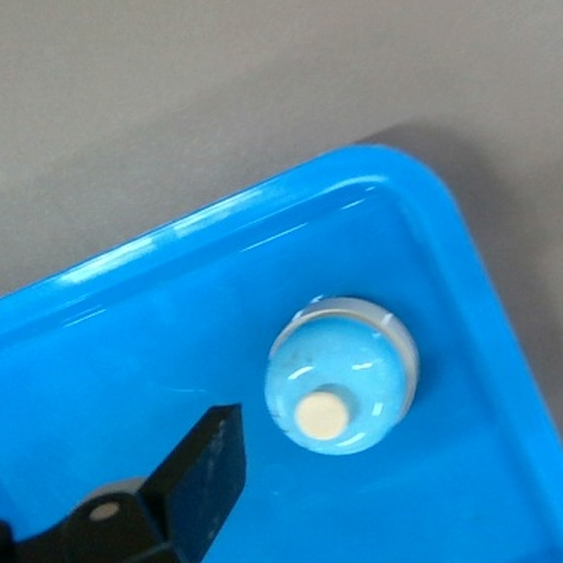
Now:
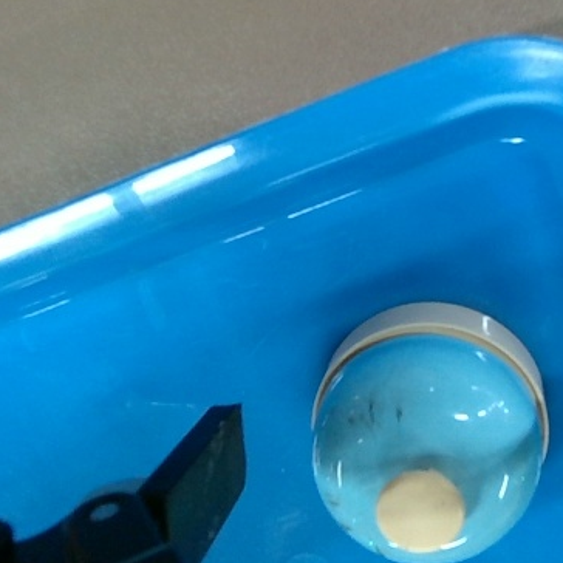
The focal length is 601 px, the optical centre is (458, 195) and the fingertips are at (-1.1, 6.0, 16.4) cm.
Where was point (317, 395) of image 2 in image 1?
[270, 355]
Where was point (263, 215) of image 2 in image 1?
[234, 247]
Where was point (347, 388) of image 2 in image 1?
[283, 348]
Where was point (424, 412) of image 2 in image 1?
[326, 360]
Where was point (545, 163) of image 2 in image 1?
[398, 211]
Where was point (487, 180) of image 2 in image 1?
[370, 220]
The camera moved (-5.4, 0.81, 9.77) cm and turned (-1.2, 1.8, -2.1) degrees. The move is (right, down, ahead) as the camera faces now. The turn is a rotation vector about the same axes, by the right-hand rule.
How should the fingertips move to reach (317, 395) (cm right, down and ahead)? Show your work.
In image 1: (270, 355)
Lens distortion: small
With the camera's turn undone = (270, 355) rotated by (1.2, -1.8, 2.1) degrees = (245, 336)
Disparity in x = 245 − 317 = -72 px
Pixels from centre = 245 − 458 = -213 px
Depth = (focal length × move right − pixels from centre × move ahead) ÷ disparity = (601 × (-5.4) − (-213) × 9.77) ÷ (-72) = (-3245.4 − (-2081.01)) ÷ (-72) = -1164.39 ÷ (-72) = 16.2 cm
Right of the camera = (x − centre x) × depth ÷ focal length = (317 − 458) × 16.2 ÷ 601 = -3.8 cm
Down from the camera = (y − centre y) × depth ÷ focal length = (395 − 195) × 16.2 ÷ 601 = 5.4 cm
Offset = (right, down, depth) − fingertips = (-3.8, 5.4, 16.2) − (-1.1, 6.0, 16.4) = (-2.7, -0.6, -0.2) cm
If I closed now, would that point be between the fingertips? maybe
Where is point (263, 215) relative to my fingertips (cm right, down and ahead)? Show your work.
In image 1: (234, 247)
Lens distortion: small
With the camera's turn undone = (234, 247) rotated by (1.2, -1.8, 2.1) degrees = (211, 226)
Disparity in x = 211 − 263 = -52 px
Pixels from centre = 211 − 458 = -247 px
Depth = (focal length × move right − pixels from centre × move ahead) ÷ disparity = (601 × (-5.4) − (-247) × 9.77) ÷ (-52) = (-3245.4 − (-2413.19)) ÷ (-52) = -832.21 ÷ (-52) = 16.0 cm
Right of the camera = (x − centre x) × depth ÷ focal length = (263 − 458) × 16.0 ÷ 601 = -5.2 cm
Down from the camera = (y − centre y) × depth ÷ focal length = (215 − 195) × 16.0 ÷ 601 = 0.5 cm
Offset = (right, down, depth) − fingertips = (-5.2, 0.5, 16.0) − (-1.1, 6.0, 16.4) = (-4.1, -5.5, -0.4) cm
If I closed now, would that point be between the fingertips? no
